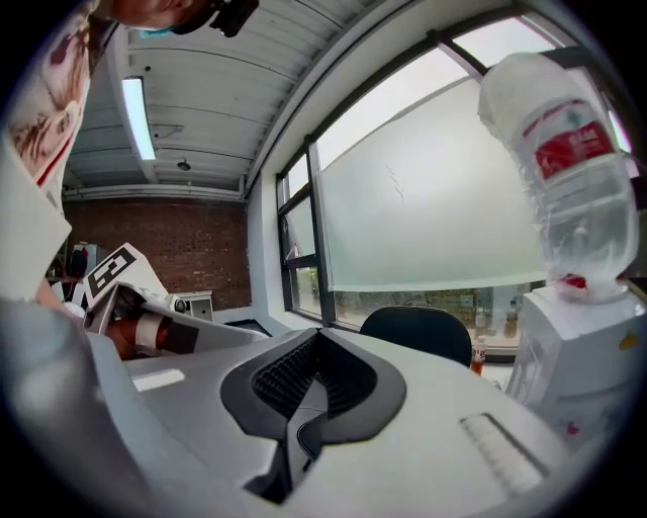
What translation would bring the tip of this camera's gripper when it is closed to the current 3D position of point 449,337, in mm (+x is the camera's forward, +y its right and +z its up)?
(262, 412, -205)

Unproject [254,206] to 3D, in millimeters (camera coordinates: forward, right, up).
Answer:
(2457, -1172, 852)

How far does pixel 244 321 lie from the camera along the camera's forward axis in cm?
260.7

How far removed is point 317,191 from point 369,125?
78.2 centimetres

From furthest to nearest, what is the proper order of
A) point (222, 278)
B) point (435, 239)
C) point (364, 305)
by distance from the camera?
point (222, 278) > point (364, 305) > point (435, 239)

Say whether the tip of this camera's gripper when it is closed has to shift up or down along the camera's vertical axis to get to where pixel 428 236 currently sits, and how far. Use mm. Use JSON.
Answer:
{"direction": "up", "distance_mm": 168}

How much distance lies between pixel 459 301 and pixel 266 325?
7.531 feet

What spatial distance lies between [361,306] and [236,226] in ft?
9.06

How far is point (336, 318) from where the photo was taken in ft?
4.67

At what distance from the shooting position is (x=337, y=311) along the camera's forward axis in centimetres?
143.3

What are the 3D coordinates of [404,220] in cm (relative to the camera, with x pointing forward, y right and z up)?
(88.6, 52.4, 22.8)

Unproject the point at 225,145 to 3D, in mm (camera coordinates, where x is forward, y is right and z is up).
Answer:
(1742, -1415, 1637)

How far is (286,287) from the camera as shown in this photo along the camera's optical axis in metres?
2.15

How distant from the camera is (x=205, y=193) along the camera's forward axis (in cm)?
227.3

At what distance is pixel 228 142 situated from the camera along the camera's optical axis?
5.584 feet

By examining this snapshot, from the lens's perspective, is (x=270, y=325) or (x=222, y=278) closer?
(x=270, y=325)

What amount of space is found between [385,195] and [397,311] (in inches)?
30.82

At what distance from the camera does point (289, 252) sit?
2.12m

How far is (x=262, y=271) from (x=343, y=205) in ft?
4.85

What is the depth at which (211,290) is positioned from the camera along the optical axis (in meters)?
2.38

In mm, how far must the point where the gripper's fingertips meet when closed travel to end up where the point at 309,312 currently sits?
1830

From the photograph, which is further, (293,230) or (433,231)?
(293,230)

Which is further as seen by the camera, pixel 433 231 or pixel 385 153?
pixel 385 153

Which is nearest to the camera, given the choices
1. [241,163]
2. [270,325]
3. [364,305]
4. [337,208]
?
[364,305]

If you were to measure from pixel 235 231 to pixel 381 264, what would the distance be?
2.80 m

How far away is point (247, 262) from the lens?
2851 mm

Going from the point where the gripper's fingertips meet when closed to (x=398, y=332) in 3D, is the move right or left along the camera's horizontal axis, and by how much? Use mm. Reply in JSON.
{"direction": "right", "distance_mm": 307}
